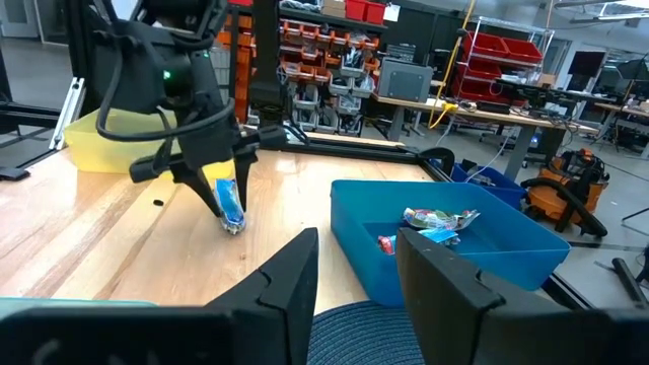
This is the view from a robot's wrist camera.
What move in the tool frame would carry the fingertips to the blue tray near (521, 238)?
right 25.4 cm, down 17.1 cm, forward 29.5 cm
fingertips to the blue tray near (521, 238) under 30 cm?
no
